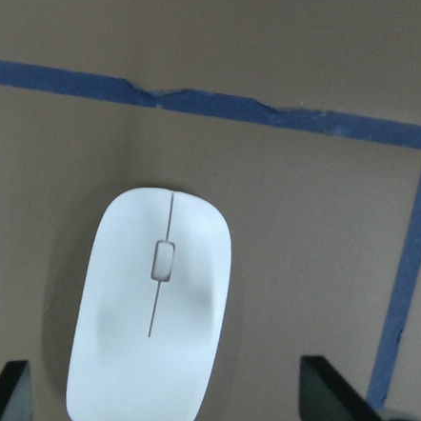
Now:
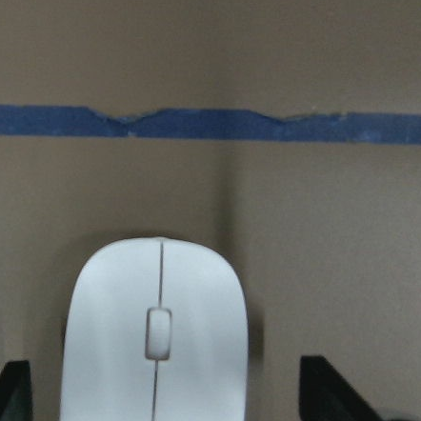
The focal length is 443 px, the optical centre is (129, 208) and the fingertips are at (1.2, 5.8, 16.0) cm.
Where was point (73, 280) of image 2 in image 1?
[99, 214]
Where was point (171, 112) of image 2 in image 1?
[192, 92]
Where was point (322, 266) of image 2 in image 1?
[293, 229]
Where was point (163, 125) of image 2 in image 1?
[184, 101]
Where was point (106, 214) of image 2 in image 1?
[130, 167]
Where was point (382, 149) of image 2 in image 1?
[350, 142]
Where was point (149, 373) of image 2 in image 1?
[152, 289]
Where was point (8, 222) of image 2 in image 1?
[50, 164]
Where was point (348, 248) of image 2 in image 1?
[314, 216]
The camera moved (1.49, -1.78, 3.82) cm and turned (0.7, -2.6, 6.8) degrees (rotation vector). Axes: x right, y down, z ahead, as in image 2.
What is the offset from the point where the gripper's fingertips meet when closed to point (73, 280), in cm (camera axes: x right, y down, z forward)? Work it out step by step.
Match in image 1: (99, 214)
Lens distortion: small
With the camera's turn undone = (99, 214) rotated by (-0.7, 2.6, -6.8) degrees = (120, 222)
Shift in y = 222 - 280 = -58 px
Pixels from centre = 222 - 208 = 14 px
Depth = (focal length * move down - pixels from centre * move ahead) / shift = (443 * (-1.78) - 14 * 3.82) / (-58) = (-788.54 - 53.48) / (-58) = -842.02 / (-58) = 14.5 cm
Right of the camera = (x - centre x) * depth / focal length = (73 - 129) * 14.5 / 443 = -1.8 cm
Down from the camera = (y - centre y) * depth / focal length = (280 - 208) * 14.5 / 443 = 2.4 cm
From the fingertips = (right, down, depth) - fingertips = (-1.8, 2.4, 14.5) - (1.2, 5.8, 16.0) = (-3.0, -3.4, -1.5) cm
Between the fingers? no
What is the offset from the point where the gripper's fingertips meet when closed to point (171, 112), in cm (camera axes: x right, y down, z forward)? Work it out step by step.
Match in image 1: (192, 92)
Lens distortion: small
With the camera's turn undone = (192, 92) rotated by (-0.7, 2.6, -6.8) degrees = (198, 89)
Shift in x = 198 - 171 = 27 px
Pixels from centre = 198 - 129 = 69 px
Depth = (focal length * move right - pixels from centre * move ahead) / shift = (443 * 1.49 - 69 * 3.82) / 27 = (660.07 - 263.58) / 27 = 396.49 / 27 = 14.7 cm
Right of the camera = (x - centre x) * depth / focal length = (171 - 129) * 14.7 / 443 = 1.4 cm
Down from the camera = (y - centre y) * depth / focal length = (112 - 208) * 14.7 / 443 = -3.2 cm
From the fingertips = (right, down, depth) - fingertips = (1.4, -3.2, 14.7) - (1.2, 5.8, 16.0) = (0.2, -9.0, -1.3) cm
Between the fingers? no
